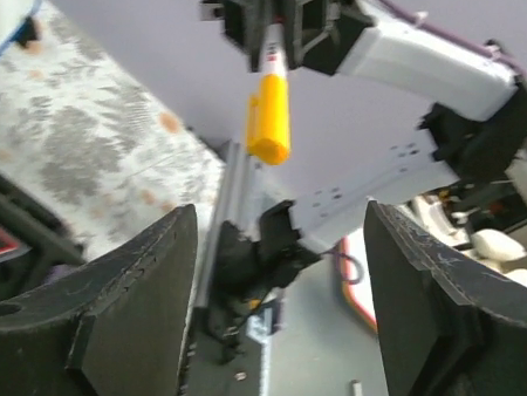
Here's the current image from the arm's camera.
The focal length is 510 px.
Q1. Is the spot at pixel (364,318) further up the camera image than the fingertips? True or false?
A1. false

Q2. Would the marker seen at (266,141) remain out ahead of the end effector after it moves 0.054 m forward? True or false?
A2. false

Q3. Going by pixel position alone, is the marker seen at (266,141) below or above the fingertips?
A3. above

